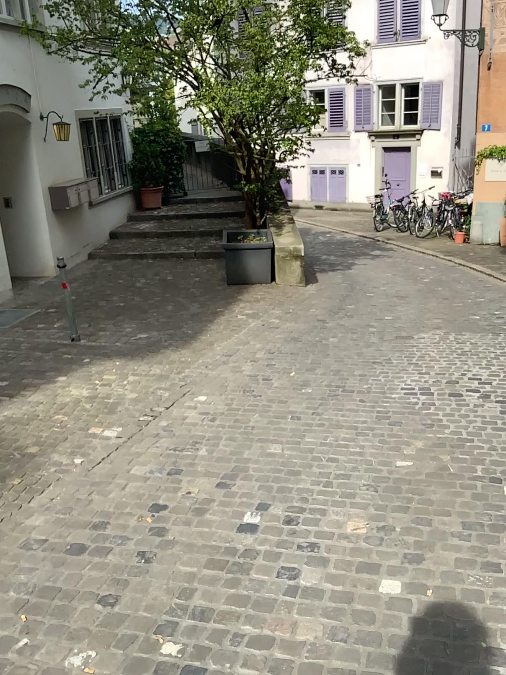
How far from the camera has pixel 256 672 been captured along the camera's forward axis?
2174 millimetres

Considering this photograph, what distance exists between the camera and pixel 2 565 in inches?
113

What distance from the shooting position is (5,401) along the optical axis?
4819 millimetres

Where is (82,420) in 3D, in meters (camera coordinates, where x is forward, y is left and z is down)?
(4.48, 1.11, 0.55)

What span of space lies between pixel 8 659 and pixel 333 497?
5.29 ft

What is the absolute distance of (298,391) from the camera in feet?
16.2

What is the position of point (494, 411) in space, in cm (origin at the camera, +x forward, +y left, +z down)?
(438, -156, 48)

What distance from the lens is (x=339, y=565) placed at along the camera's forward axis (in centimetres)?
274

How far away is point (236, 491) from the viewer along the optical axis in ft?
11.3

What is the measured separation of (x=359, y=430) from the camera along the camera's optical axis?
4.16m

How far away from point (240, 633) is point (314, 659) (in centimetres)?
29

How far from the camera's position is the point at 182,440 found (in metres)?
4.14

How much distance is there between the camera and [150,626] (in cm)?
242

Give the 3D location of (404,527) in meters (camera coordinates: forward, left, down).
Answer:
(3.00, -0.67, 0.84)

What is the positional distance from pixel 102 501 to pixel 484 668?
6.43 ft

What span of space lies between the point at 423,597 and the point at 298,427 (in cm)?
183
